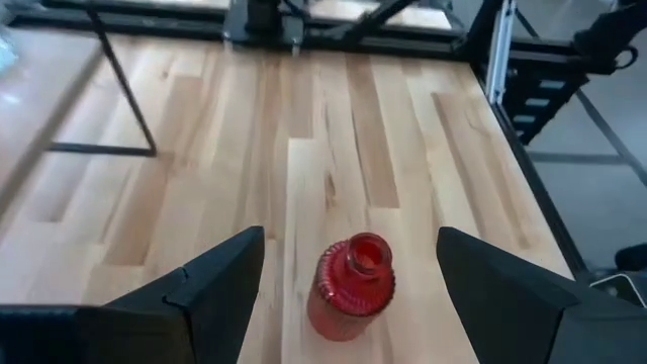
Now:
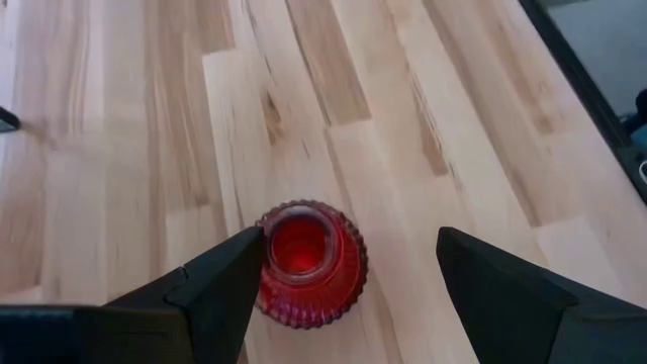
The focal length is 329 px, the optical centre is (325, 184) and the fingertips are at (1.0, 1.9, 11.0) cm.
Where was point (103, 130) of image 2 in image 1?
[211, 171]
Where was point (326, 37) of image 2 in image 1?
[376, 146]
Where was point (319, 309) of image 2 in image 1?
[364, 300]
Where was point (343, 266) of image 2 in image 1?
[385, 278]
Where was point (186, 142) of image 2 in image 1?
[267, 193]
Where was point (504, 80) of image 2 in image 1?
[498, 204]
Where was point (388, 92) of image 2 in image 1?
[414, 193]
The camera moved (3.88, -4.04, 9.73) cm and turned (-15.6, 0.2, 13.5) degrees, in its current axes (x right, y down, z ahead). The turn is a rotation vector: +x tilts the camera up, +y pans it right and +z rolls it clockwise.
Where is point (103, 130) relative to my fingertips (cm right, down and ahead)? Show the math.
Same point in image 1: (211, 171)
Lens distortion: small
Corrected for the turn = (211, 171) rotated by (15.6, -0.2, -13.5) degrees = (195, 108)
Disparity in x = 195 - 103 = 92 px
Pixels from centre = 195 - 325 = -130 px
Depth = (focal length * move right - pixels from centre * move ahead) / disparity = (329 * 3.88 - (-130) * 9.73) / 92 = (1276.52 - (-1264.9)) / 92 = 2541.42 / 92 = 27.6 cm
Right of the camera: about -18.9 cm
Down from the camera: about -4.6 cm
From the fingertips = (right, down, depth) - fingertips = (-18.9, -4.6, 27.6) - (1.0, 1.9, 11.0) = (-19.9, -6.5, 16.6) cm
Is that point where the fingertips would close? no
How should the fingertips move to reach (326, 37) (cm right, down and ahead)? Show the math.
Same point in image 1: (376, 146)
Lens distortion: small
Corrected for the turn = (376, 146) rotated by (15.6, -0.2, -13.5) degrees = (357, 39)
Disparity in x = 357 - 326 = 31 px
Pixels from centre = 357 - 325 = 32 px
Depth = (focal length * move right - pixels from centre * move ahead) / disparity = (329 * 3.88 - 32 * 9.73) / 31 = (1276.52 - 311.36) / 31 = 965.16 / 31 = 31.1 cm
Right of the camera = (x - centre x) * depth / focal length = (326 - 325) * 31.1 / 329 = 0.1 cm
Down from the camera = (y - centre y) * depth / focal length = (37 - 184) * 31.1 / 329 = -13.9 cm
From the fingertips = (right, down, depth) - fingertips = (0.1, -13.9, 31.1) - (1.0, 1.9, 11.0) = (-0.9, -15.8, 20.1) cm
Is that point where the fingertips would close? no
